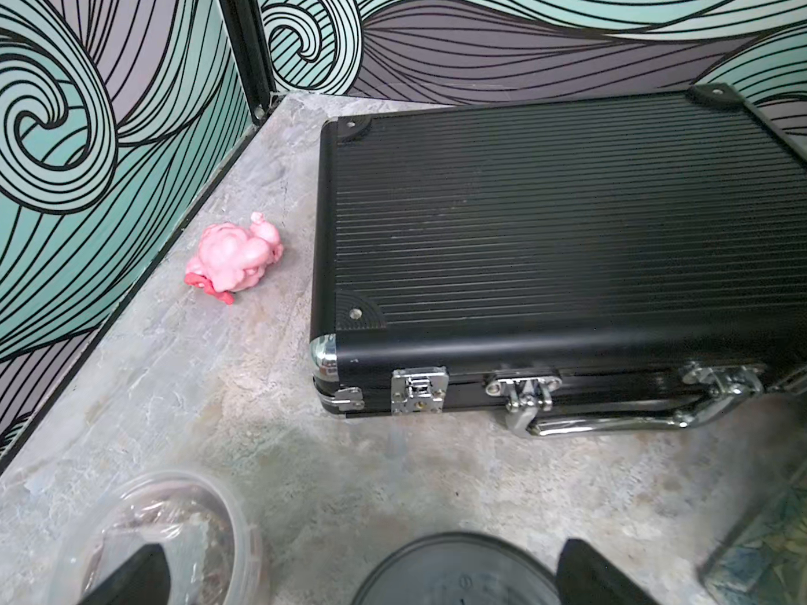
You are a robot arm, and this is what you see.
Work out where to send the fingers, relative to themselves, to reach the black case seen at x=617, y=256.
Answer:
12.9 centimetres to the right; 3.1 centimetres up; 12.9 centimetres forward
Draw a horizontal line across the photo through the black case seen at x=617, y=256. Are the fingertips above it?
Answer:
no
